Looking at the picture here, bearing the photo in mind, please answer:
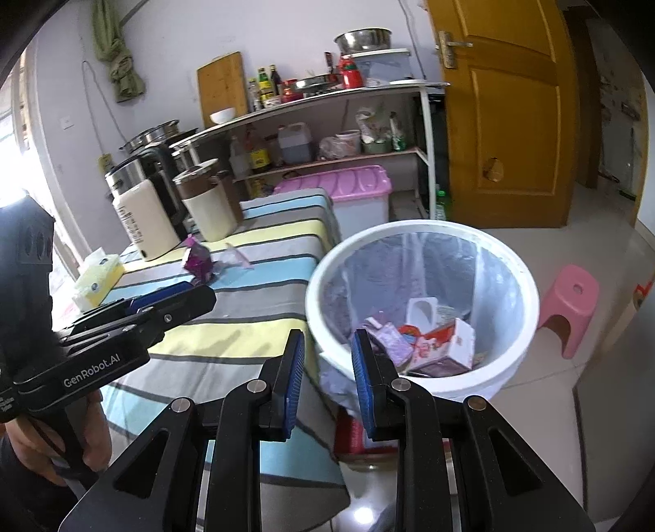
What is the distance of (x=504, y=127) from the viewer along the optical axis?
76.5 cm

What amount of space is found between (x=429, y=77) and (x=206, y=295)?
144.1cm

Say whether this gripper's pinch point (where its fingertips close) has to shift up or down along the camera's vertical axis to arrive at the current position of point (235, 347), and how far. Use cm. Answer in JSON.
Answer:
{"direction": "down", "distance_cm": 3.4}

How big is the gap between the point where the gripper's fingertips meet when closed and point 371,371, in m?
0.045

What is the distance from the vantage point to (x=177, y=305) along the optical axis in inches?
5.14

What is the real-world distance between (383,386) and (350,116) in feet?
4.601

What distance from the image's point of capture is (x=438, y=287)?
13.98 inches

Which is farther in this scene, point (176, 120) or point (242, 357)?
point (176, 120)

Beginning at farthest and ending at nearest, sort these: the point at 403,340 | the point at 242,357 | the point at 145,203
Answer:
1. the point at 145,203
2. the point at 403,340
3. the point at 242,357

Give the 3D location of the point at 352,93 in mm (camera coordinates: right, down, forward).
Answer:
(100, -679, 756)

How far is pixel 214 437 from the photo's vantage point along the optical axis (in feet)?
0.210

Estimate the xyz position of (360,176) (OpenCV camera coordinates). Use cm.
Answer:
(15.5, -44.3, 106.3)

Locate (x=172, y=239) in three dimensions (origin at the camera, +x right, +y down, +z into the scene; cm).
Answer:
(-32.1, -7.6, 45.6)

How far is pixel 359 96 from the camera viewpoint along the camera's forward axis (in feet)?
2.740

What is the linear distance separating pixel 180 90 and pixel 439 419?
1835mm

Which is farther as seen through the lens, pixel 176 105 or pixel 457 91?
pixel 176 105

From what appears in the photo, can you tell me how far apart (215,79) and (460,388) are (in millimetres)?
1644

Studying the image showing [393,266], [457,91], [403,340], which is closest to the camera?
[403,340]

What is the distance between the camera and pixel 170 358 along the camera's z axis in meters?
0.229

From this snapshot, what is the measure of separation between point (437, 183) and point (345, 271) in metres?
1.010

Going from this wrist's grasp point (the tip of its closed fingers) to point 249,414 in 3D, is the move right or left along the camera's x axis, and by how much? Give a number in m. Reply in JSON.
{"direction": "left", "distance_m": 0.024}

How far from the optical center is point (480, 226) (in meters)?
1.095

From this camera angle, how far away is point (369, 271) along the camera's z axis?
1.121ft

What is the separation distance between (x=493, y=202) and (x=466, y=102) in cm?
50.5

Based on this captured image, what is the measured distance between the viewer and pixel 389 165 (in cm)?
124.4

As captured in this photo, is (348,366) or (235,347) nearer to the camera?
(348,366)

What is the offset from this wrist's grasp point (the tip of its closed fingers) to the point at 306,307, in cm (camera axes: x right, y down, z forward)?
(-1.9, -0.4, 11.7)
